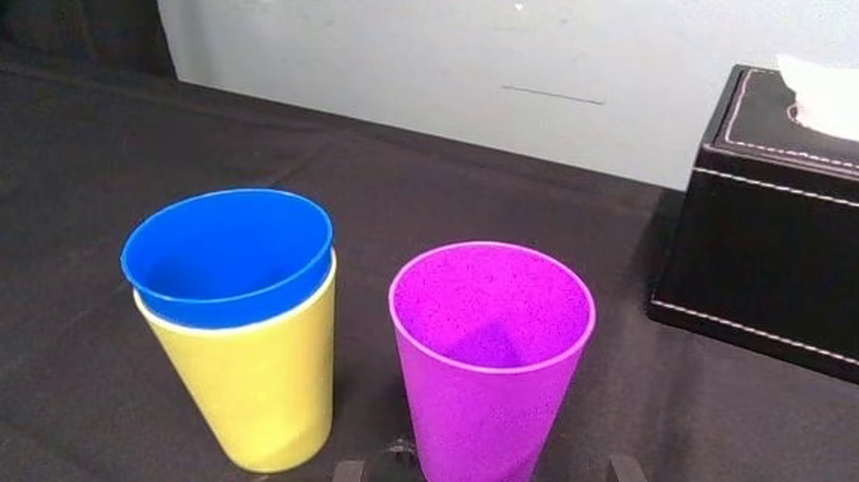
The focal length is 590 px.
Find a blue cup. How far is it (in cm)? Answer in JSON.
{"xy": [230, 257], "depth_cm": 21.9}
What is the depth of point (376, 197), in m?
0.394
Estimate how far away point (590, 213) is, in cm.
38.3
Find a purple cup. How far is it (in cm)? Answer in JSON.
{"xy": [494, 320], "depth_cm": 22.4}
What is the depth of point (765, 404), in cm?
26.0
